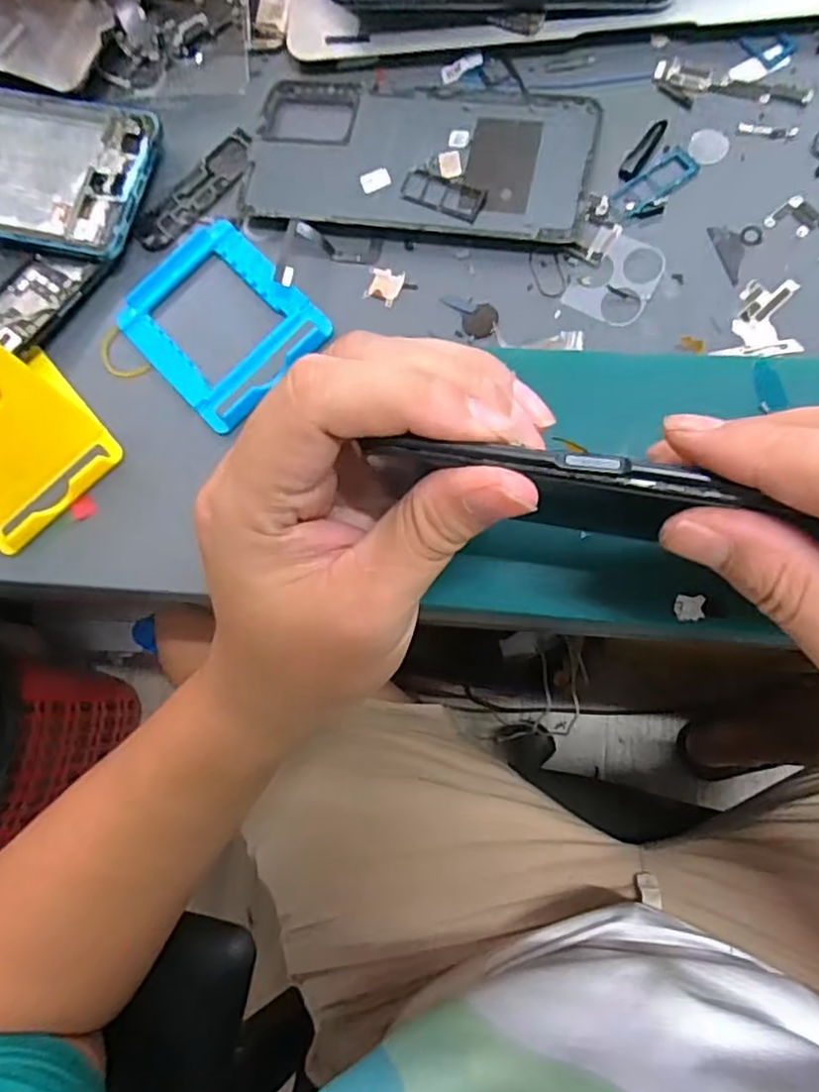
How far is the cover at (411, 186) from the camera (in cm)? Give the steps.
Endpoints: (252, 150), (590, 173)
Physical size ≈ 15.3 cm
Apparent size = √((590 - 252)² + (173 - 150)²) = 339 px
Focal length ≈ 670 px
Distance from the camera = focal length · physical size / apparent size = 670 · 15.3 / 339 = 30.2 cm
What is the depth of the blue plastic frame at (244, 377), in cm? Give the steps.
Endpoints: (159, 263), (276, 382)
Physical size ≈ 7.6 cm
Apparent size = √((276 - 159)² + (382 - 263)²) = 167 px
Distance from the camera = focal length · physical size / apparent size = 670 · 7.6 / 167 = 30.5 cm
